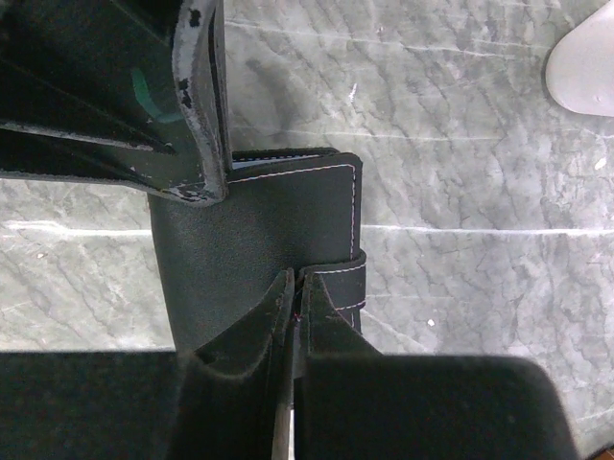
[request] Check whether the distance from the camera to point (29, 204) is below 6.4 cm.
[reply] no
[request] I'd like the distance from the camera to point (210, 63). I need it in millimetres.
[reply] ~83 mm
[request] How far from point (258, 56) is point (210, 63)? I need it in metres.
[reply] ~0.073 m
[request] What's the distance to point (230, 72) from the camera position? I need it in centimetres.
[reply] ~15.0 cm
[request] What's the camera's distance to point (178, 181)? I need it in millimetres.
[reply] ~118 mm
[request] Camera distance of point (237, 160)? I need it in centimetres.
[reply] ~14.6 cm
